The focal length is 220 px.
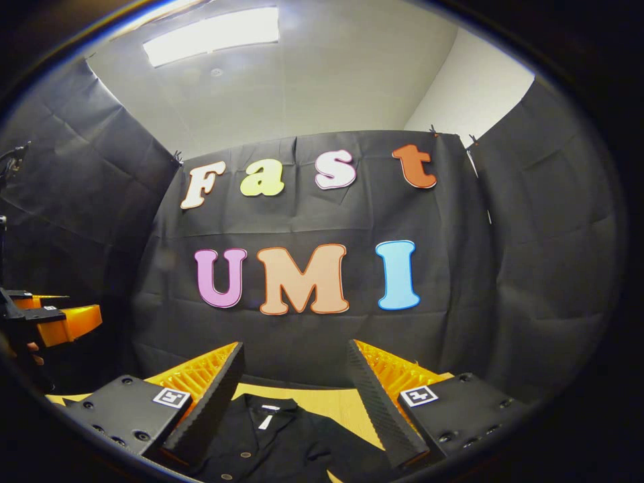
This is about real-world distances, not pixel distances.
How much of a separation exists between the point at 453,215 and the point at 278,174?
2.795 feet

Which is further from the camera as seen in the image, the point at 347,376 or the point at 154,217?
the point at 154,217

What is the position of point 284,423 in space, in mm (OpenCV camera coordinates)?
(-77, 538, 379)

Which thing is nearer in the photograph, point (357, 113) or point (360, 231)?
point (360, 231)

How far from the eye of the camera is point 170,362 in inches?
28.83

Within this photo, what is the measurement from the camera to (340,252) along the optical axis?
2.807ft

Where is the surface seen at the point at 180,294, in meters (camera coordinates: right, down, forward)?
(-0.669, 0.272, 0.864)

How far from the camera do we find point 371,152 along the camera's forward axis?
1.022 metres

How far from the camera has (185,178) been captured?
1.132 m

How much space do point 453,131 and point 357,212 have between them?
4.013 feet

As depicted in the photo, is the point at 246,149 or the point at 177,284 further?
the point at 246,149

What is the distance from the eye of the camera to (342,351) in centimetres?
72.5

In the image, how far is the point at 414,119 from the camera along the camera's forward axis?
6.179 ft

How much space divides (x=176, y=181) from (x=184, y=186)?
0.082 m

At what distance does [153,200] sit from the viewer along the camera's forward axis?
0.968 metres

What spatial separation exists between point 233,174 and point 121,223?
26.35 inches

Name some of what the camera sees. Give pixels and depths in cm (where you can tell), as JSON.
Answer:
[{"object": "ceiling light", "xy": [208, 33]}, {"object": "black garment", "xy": [276, 446]}, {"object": "yellow table", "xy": [330, 402], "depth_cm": 53.6}]

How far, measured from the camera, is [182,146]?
207.9 centimetres
